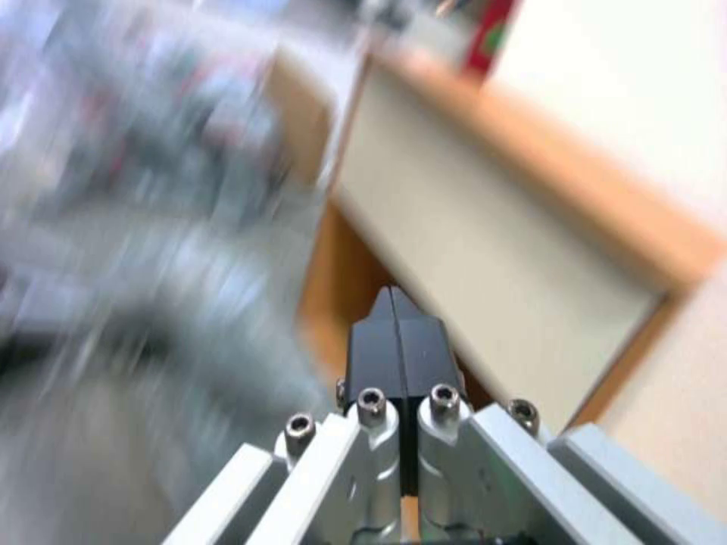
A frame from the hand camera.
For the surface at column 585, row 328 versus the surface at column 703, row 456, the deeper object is the surface at column 703, row 456.
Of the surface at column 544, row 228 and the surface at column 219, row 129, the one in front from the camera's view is the surface at column 544, row 228.
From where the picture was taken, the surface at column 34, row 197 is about 657mm away.
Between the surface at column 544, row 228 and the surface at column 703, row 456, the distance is 445mm.
